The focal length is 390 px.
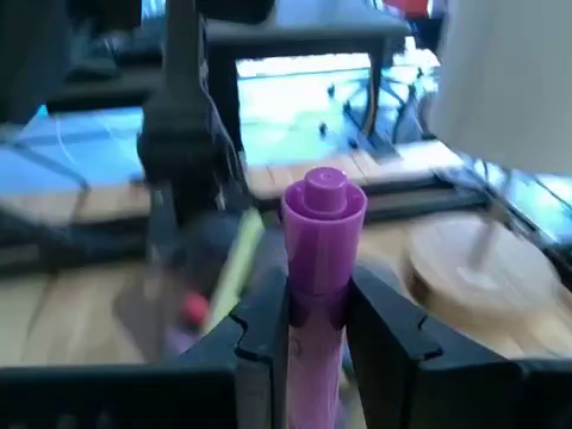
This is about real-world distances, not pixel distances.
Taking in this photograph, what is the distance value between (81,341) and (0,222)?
0.146 metres

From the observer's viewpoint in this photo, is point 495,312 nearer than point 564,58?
No

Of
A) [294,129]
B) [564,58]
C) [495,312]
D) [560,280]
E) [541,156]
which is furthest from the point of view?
[294,129]

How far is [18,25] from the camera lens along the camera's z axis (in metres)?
0.098

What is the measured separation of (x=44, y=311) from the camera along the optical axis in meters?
0.375

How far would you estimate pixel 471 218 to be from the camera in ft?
1.413

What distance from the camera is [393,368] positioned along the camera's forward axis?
66 mm

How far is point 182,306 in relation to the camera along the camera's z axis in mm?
362

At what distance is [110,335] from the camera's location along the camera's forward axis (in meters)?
0.353

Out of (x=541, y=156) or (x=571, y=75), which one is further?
(x=541, y=156)

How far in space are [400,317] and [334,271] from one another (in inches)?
0.72

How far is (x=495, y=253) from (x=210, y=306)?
0.283 meters

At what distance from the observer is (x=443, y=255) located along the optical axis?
0.385 m

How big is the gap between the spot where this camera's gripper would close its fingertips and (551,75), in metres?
0.205

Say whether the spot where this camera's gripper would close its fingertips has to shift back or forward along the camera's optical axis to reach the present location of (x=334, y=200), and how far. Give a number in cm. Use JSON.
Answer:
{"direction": "back", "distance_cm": 3.1}

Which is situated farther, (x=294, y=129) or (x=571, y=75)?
(x=294, y=129)

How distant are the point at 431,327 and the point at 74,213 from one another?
51.4 cm

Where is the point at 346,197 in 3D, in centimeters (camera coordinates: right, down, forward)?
(1.2, -0.4, 8.1)

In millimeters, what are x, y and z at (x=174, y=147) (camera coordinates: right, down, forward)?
(-99, -59, 341)

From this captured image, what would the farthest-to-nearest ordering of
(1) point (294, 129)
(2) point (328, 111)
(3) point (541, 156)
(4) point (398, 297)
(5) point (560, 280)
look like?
(2) point (328, 111), (1) point (294, 129), (5) point (560, 280), (3) point (541, 156), (4) point (398, 297)

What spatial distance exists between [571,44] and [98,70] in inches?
29.05

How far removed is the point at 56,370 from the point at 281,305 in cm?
4.9

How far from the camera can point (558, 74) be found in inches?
8.60

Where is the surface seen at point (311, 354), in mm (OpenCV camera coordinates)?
(7, 37, 102)

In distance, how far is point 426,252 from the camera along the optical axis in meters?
0.390

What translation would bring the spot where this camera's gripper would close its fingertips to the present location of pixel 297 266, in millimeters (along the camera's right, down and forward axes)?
(-7, -7, -22)

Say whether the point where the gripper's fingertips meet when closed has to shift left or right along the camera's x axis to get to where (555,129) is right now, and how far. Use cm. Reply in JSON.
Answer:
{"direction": "right", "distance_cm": 15.1}
